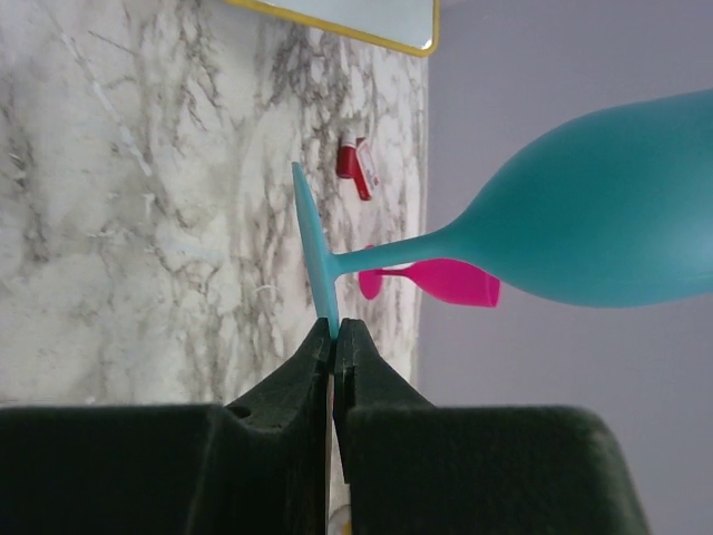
How far is point (x=353, y=37) from me, looking through this camera? Measure in cm.
roughly 36.5 cm
How far is point (x=339, y=324) from me, looking through this camera? Measure in cm.
roughly 13.2 cm
How far is point (x=680, y=391) from me, looking through this camera? Measure in cm.
roughly 60.4 cm
